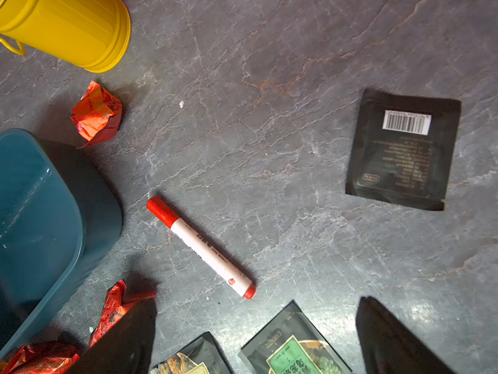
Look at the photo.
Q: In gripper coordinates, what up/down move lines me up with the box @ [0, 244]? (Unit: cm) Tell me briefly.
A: Move 15.1 centimetres down.
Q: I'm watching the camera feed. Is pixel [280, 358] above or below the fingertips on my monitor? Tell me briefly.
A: In the picture, pixel [280, 358] is below the fingertips.
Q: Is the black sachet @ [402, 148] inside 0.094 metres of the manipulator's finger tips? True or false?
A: false
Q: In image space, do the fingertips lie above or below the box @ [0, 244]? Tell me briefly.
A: In the photo, the fingertips are below the box @ [0, 244].
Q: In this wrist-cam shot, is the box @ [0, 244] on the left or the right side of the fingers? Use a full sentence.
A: Relative to the end effector, the box @ [0, 244] falls on the left.
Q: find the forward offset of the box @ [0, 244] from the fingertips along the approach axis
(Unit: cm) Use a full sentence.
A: Counting only the direction the gripper points, the box @ [0, 244] is ahead of the jaw tips by 20.5 centimetres.
